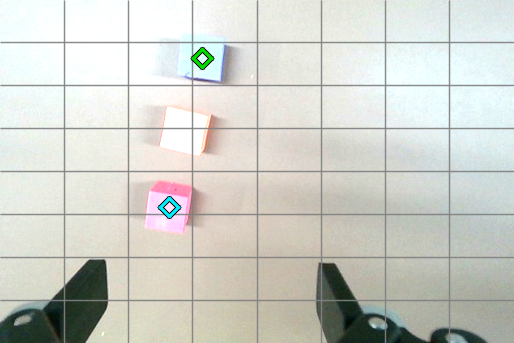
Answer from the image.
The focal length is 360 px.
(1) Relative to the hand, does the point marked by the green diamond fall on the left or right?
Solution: left
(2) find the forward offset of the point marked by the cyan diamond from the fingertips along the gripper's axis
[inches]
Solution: around 15.0 inches
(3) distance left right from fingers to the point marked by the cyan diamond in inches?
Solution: left by 3.6 inches
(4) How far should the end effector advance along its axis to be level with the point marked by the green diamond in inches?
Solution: around 14.4 inches
